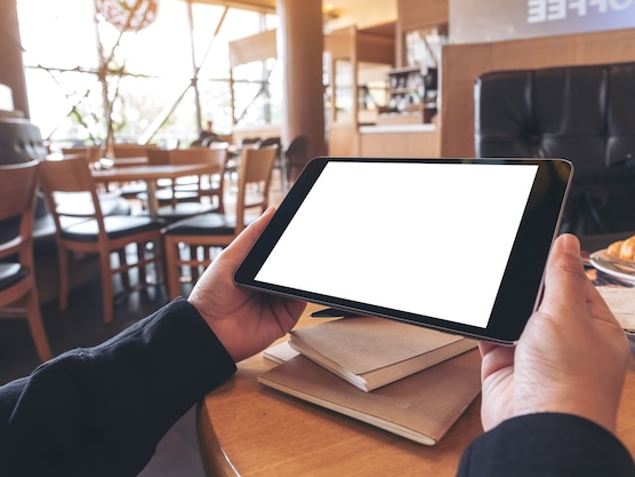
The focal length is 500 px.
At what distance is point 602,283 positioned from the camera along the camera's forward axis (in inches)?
31.8

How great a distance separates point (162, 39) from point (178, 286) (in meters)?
9.60

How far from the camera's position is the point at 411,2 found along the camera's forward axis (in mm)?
8969

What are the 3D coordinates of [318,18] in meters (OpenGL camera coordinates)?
(0.01, 3.46, -7.87)

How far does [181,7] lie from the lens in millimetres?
10986

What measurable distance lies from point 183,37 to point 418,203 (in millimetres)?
11931

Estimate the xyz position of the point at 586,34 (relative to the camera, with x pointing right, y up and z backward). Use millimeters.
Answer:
(1168, 883, -2173)

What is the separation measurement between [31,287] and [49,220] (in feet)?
4.70

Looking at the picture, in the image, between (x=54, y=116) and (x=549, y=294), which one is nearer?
(x=549, y=294)

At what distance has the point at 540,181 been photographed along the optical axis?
48 centimetres

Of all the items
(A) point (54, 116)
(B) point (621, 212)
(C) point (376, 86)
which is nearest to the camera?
(B) point (621, 212)

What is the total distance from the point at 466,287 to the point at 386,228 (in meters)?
0.12

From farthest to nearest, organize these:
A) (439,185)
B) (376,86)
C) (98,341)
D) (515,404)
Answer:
(376,86), (98,341), (439,185), (515,404)

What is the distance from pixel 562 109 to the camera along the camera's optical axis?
1755 mm

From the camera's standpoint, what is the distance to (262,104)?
1286cm

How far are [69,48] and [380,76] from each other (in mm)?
6582

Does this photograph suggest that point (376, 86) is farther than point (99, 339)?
Yes

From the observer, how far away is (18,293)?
84.0 inches

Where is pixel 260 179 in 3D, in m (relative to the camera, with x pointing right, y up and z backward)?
(-0.35, 0.37, -3.12)

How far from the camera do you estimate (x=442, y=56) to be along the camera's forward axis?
2.39m

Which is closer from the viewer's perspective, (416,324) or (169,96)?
(416,324)

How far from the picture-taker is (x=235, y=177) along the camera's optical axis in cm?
1067

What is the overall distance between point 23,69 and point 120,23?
158 centimetres
